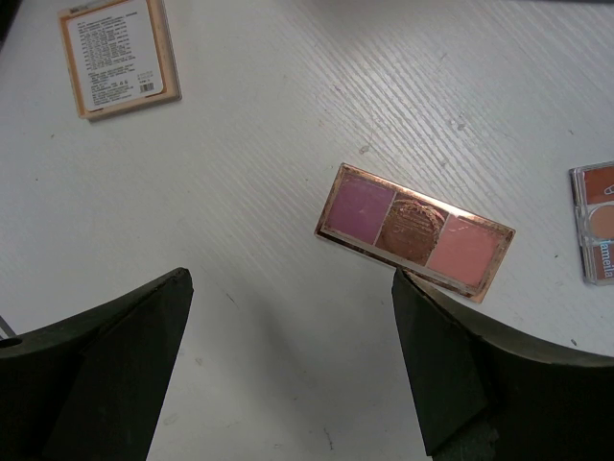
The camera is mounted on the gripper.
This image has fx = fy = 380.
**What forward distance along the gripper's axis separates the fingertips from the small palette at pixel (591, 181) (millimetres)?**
About 71mm

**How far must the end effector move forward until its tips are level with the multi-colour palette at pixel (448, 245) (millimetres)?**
About 52mm

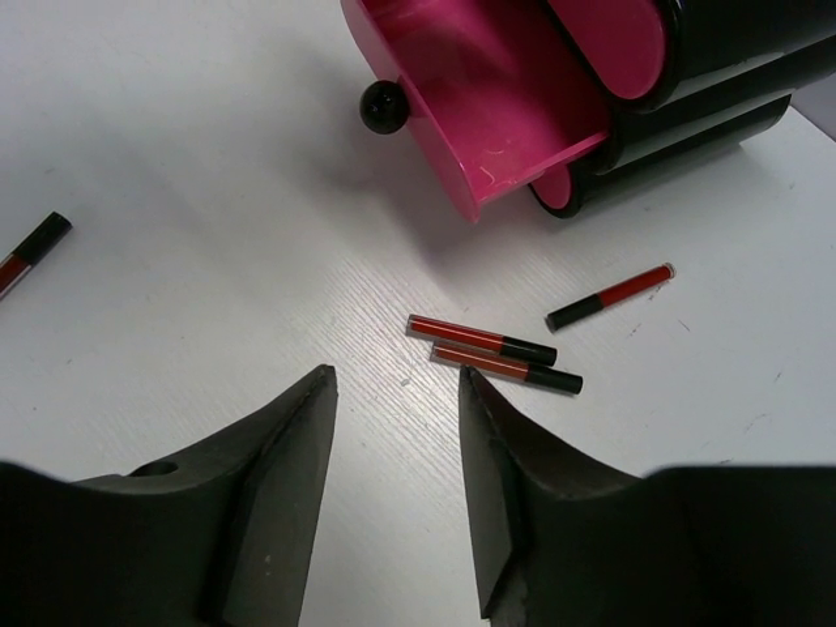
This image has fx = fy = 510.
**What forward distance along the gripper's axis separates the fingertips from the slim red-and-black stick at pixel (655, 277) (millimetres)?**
About 183mm

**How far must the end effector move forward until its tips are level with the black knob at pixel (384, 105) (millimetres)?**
About 207mm

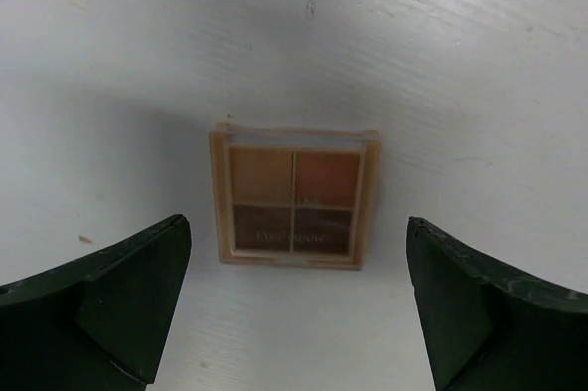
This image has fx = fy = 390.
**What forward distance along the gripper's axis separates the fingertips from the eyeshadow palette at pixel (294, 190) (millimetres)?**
About 20mm

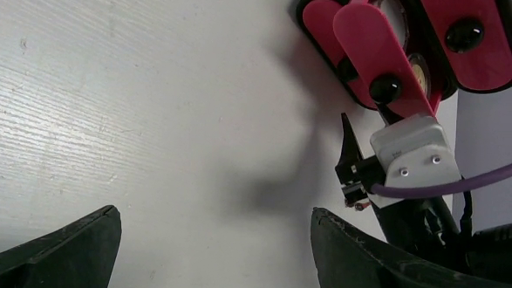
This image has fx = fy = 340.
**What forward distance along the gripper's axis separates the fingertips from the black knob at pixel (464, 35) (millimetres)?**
About 215mm

